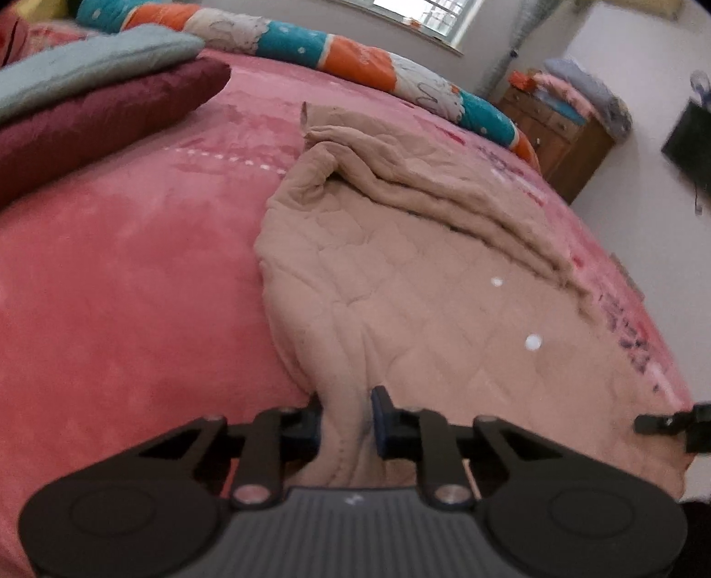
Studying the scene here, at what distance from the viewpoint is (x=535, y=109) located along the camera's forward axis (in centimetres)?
166.6

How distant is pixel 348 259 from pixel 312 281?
6.3cm

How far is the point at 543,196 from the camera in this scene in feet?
2.496

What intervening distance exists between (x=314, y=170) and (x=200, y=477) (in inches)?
10.84

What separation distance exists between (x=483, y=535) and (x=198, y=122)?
0.469 m

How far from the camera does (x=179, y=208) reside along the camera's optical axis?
24.1cm

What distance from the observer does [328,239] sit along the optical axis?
0.256m

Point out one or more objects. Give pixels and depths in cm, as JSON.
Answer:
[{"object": "beige quilted garment", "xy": [401, 277], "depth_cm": 25.6}, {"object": "wooden dresser", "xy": [561, 140], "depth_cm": 148.8}, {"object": "pink bed cover", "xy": [127, 291], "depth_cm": 16.7}]

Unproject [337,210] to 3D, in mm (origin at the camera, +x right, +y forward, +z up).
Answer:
(-16, 299, 71)

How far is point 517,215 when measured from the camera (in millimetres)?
383

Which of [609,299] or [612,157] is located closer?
[609,299]

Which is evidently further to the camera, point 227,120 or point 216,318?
point 227,120

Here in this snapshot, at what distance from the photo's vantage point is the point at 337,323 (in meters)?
0.160

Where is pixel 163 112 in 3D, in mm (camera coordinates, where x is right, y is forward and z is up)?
(-208, 290, 198)

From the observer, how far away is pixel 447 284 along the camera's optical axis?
27.2 cm

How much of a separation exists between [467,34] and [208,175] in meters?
2.464

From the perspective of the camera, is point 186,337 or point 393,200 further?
point 393,200

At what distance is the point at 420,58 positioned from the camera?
1932 mm
